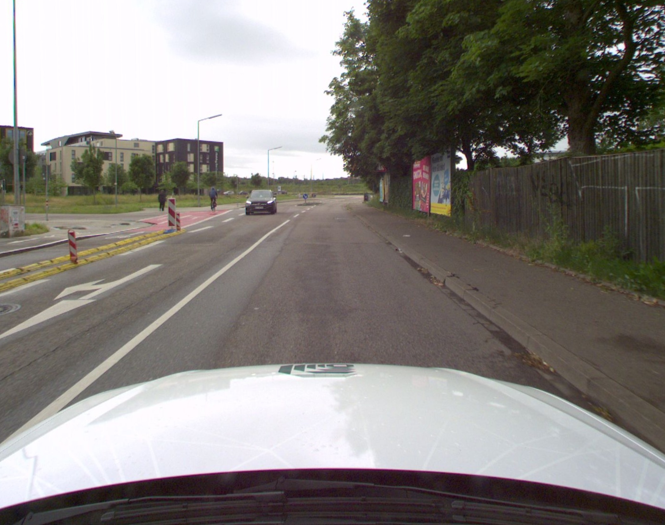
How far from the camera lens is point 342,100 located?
918 inches

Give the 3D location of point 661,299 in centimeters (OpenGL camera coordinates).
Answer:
(385, -39, -575)

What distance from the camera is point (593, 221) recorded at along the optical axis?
8.39 m

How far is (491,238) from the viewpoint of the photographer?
11318mm

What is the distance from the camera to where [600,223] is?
8.16 metres

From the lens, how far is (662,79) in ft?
26.6

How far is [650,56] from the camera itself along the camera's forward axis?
8.38m

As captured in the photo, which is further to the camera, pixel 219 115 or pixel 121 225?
pixel 219 115

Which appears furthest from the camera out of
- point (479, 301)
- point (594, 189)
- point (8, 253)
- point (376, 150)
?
point (376, 150)

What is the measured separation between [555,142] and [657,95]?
5141 mm

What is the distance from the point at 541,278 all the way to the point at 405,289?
6.91 ft

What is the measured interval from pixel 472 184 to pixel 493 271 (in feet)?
24.3

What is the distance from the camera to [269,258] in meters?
10.3

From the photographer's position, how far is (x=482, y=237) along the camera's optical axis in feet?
38.6

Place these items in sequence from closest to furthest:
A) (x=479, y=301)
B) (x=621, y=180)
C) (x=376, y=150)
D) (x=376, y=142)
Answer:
(x=479, y=301)
(x=621, y=180)
(x=376, y=150)
(x=376, y=142)

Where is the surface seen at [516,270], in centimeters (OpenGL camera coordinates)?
(305, -9, -797)

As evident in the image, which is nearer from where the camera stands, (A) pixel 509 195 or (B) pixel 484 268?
(B) pixel 484 268

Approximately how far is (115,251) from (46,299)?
4.92 metres

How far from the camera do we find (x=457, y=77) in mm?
9284

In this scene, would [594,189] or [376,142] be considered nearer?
[594,189]

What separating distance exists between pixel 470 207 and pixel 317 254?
6665 mm

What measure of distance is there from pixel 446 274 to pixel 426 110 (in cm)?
612

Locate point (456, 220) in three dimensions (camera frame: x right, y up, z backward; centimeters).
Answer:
(375, 130, -1422)
